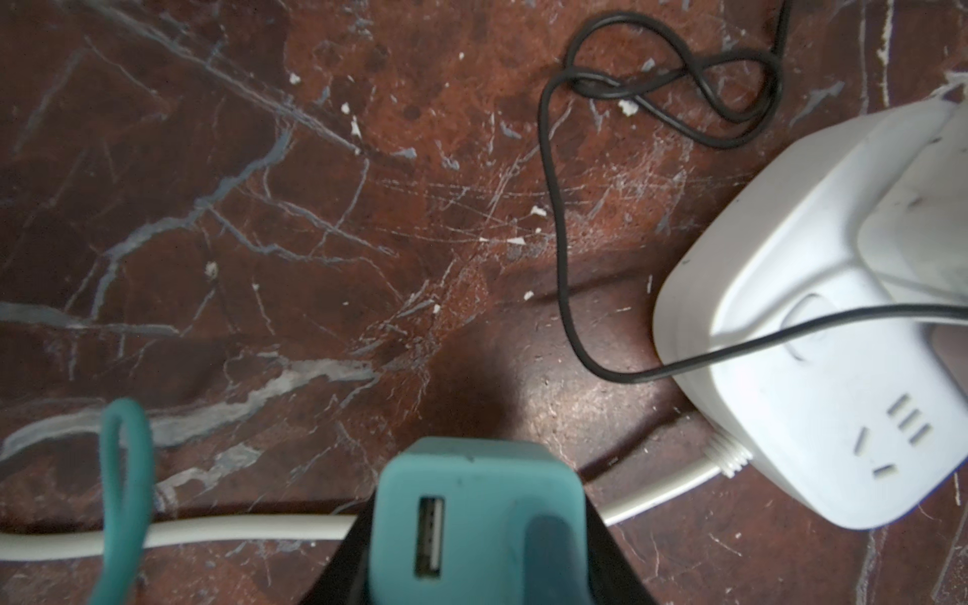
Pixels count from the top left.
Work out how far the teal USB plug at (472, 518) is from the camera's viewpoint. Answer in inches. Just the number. 2.5
